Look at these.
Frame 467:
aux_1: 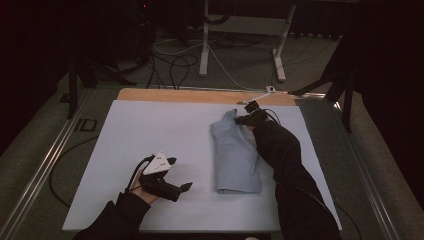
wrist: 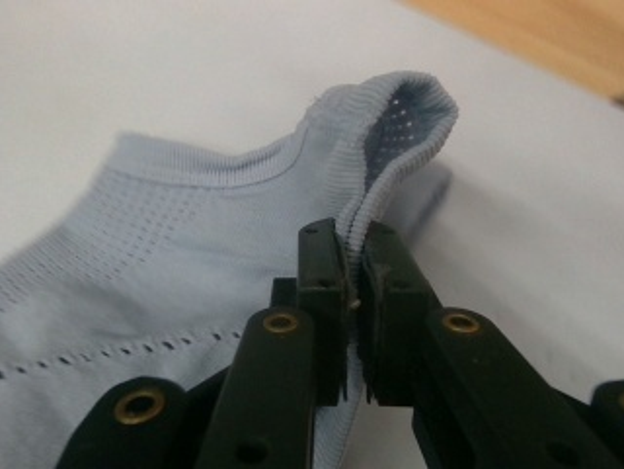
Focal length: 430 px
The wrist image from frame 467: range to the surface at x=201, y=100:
19 cm.
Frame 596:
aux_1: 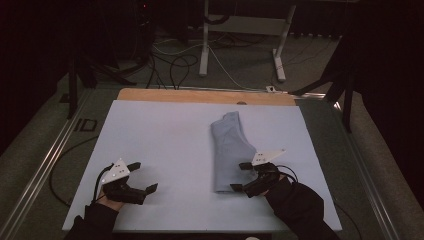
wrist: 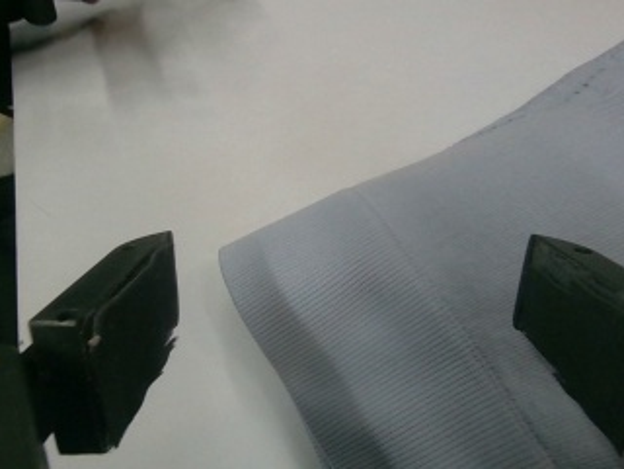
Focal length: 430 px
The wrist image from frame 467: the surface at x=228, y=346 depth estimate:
11 cm.
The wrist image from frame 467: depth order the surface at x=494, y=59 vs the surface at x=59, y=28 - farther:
The surface at x=59, y=28.
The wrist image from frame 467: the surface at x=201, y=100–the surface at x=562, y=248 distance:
16 cm.
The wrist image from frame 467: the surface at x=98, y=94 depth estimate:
20 cm.
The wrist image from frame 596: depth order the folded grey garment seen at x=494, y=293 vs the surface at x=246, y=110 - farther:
The surface at x=246, y=110.
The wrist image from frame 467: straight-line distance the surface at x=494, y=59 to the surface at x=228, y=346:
16 cm.
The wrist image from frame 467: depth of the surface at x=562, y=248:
14 cm.
